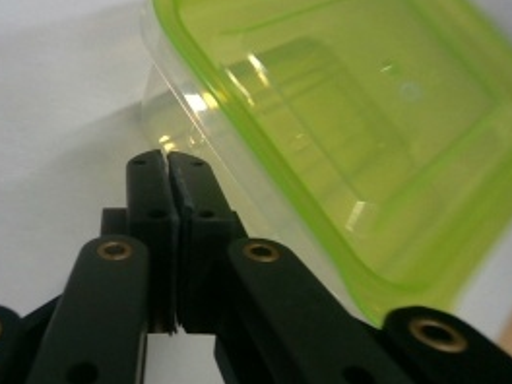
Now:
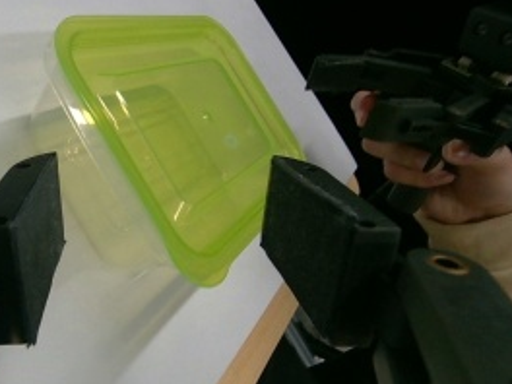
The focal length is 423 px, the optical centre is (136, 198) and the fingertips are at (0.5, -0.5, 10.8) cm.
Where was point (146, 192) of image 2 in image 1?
[295, 187]
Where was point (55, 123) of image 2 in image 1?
[170, 108]
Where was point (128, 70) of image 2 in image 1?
[262, 21]
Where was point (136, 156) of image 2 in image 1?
[280, 137]
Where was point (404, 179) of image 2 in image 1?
out of view
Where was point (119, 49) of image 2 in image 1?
out of view
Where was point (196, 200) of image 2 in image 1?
[384, 198]
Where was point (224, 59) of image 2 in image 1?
out of view
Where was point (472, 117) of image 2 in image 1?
out of view
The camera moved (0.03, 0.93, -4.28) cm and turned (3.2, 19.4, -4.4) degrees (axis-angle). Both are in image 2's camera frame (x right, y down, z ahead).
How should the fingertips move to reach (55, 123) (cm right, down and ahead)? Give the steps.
Same point in image 1: (170, 108)
Lens distortion: small
With the camera's turn undone = (170, 108) rotated by (-3.2, -19.4, 4.4) degrees = (31, 128)
Parallax in x = 31 - 55 = -24 px
Pixels from centre = 31 - 136 = -105 px
Depth = (focal length · move right - pixels from centre · move ahead) / parallax = (423 · 0.03 - (-105) · (-4.28)) / (-24) = (12.69 - 449.4) / (-24) = -436.71 / (-24) = 18.2 cm
Right of the camera = (x - centre x) · depth / focal length = (55 - 136) · 18.2 / 423 = -3.5 cm
Down from the camera = (y - centre y) · depth / focal length = (123 - 198) · 18.2 / 423 = -3.2 cm
From the fingertips = (right, down, depth) - fingertips = (-3.5, -3.2, 18.2) - (0.5, -0.5, 10.8) = (-4.0, -2.7, 7.4) cm
Between the fingers? no
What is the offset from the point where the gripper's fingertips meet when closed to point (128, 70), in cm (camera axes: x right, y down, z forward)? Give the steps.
Same point in image 1: (262, 21)
Lens distortion: small, but the shift is too small to rely on once the turn is undone
Estimated depth ≈ 18.1 cm
Right of the camera = (x - centre x) · depth / focal length = (128 - 136) · 18.1 / 423 = -0.3 cm
Down from the camera = (y - centre y) · depth / focal length = (70 - 198) · 18.1 / 423 = -5.5 cm
From the fingertips = (right, down, depth) - fingertips = (-0.3, -5.5, 18.1) - (0.5, -0.5, 10.8) = (-0.8, -5.0, 7.3) cm
Between the fingers? no
